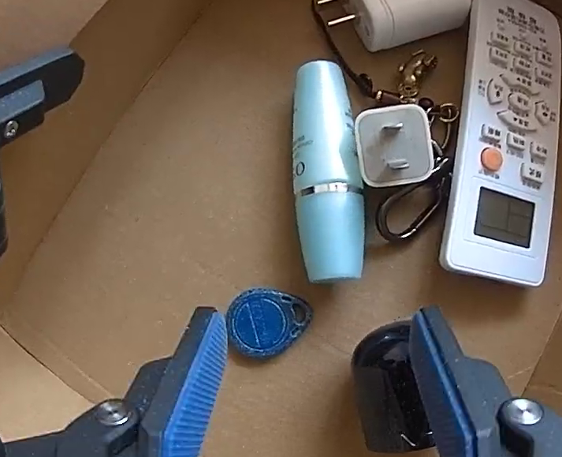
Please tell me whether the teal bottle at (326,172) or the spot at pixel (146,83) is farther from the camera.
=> My answer is the spot at pixel (146,83).
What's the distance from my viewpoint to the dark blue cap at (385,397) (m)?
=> 0.147 m.
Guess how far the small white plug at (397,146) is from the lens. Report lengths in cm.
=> The small white plug at (397,146) sits about 16.5 cm away.
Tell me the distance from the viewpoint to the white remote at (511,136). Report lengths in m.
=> Roughly 0.172 m.
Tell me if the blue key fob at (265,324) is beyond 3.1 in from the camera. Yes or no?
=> Yes.
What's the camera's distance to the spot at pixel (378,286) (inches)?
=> Roughly 7.4 in from the viewpoint.
